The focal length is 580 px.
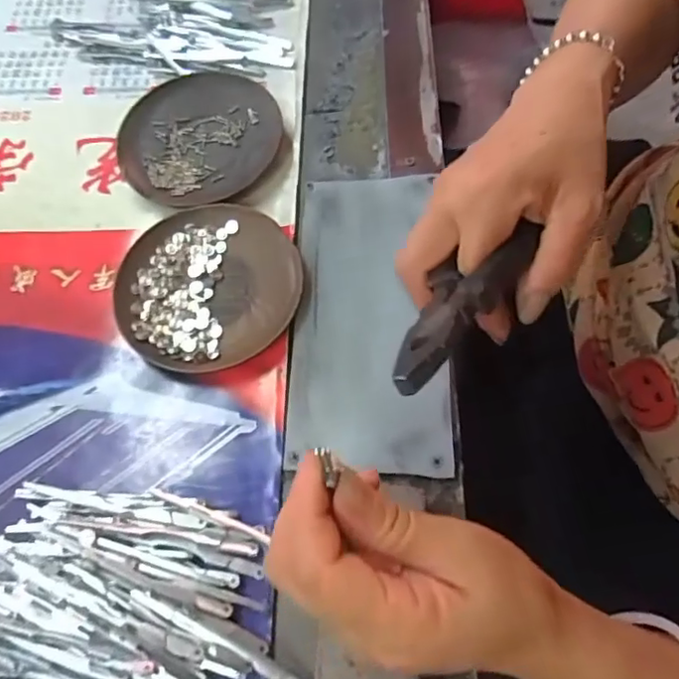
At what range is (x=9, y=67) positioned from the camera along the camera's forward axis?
47.2 cm

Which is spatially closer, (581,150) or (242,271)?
(581,150)

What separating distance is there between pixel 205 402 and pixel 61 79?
307 millimetres

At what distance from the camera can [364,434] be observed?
33.1cm

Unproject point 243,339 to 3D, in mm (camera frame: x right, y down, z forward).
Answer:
(-59, 0, 357)

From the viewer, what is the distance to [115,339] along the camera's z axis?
0.373 meters

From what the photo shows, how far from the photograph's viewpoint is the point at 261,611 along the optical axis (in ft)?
0.977

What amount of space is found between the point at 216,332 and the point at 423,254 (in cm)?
14.1

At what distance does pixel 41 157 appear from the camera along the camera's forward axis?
434 millimetres

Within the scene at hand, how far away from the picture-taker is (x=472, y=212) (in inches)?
10.39

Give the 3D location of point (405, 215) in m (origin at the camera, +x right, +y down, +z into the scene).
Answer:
(0.043, -0.081, 0.381)

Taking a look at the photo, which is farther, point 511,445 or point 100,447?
point 511,445

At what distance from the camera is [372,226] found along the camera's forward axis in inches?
14.94

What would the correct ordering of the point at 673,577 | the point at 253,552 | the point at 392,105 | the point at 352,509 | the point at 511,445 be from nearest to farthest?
the point at 352,509
the point at 253,552
the point at 392,105
the point at 673,577
the point at 511,445

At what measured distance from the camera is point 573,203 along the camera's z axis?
0.263 meters

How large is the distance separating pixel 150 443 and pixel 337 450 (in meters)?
0.110

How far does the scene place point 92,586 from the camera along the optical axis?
28.8 cm

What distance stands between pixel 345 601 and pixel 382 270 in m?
0.219

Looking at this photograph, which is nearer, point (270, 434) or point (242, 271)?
point (270, 434)

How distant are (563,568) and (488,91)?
0.911 meters

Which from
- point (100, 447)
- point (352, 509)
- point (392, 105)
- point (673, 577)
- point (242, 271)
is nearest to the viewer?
point (352, 509)

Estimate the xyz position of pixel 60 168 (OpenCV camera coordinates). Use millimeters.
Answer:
(-205, -126, 429)

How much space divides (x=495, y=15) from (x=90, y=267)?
1.130 meters
